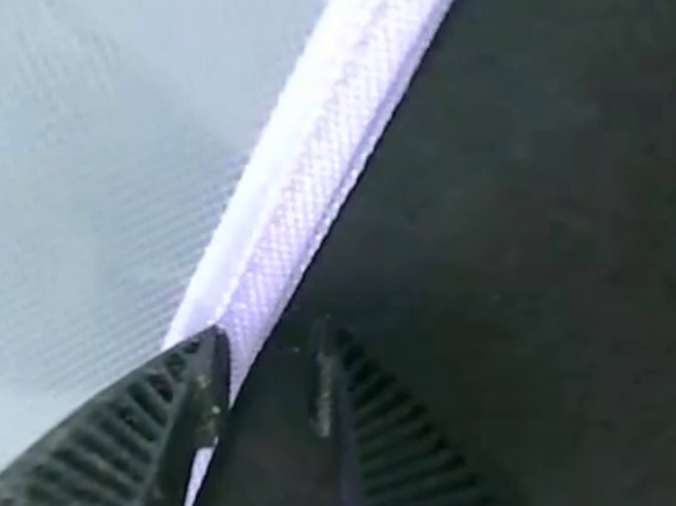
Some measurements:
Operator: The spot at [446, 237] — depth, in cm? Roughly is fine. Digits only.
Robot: 13
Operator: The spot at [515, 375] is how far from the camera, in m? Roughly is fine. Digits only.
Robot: 0.14
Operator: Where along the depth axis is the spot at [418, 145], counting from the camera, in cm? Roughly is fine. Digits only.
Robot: 12
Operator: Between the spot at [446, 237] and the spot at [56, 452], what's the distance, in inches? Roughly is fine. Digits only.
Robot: 3
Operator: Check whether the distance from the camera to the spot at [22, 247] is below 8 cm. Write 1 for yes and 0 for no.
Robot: 0
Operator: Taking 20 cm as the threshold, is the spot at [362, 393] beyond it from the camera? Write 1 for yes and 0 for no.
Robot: 0
